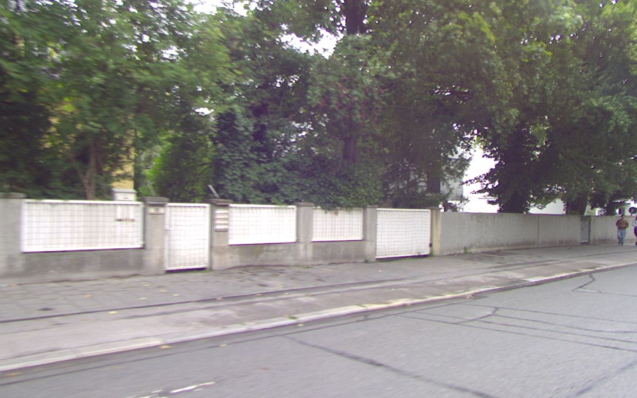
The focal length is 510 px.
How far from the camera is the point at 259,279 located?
1029 cm

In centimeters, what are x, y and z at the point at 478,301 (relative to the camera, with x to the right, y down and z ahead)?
(299, 186, 994)

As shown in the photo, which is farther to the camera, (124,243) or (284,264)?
(284,264)

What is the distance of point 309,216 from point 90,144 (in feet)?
18.4

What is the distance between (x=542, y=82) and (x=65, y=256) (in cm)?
1533

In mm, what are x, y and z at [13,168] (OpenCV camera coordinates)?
(-5442, -522, 8765)

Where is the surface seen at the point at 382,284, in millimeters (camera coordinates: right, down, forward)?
(1347, 1766, 11139)

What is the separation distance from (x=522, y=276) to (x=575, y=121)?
8.93m

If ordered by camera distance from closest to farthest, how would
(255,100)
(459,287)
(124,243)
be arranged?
(124,243) < (459,287) < (255,100)

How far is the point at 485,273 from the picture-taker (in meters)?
13.7

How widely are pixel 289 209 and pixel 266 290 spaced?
12.9ft

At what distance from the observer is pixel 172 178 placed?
13.1m

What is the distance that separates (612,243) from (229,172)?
23.0m

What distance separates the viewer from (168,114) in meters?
11.5

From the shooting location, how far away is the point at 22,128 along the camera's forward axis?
867cm

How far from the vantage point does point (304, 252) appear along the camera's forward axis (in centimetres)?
1319

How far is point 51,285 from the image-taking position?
843 cm

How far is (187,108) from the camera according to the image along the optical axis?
10.3 meters

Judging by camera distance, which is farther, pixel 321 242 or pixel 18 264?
pixel 321 242

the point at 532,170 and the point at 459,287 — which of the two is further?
the point at 532,170

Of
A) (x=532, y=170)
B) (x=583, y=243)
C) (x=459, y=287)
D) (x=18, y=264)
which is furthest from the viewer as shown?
(x=583, y=243)

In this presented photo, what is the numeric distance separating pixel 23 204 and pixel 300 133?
7270 mm

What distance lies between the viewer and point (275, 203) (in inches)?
508
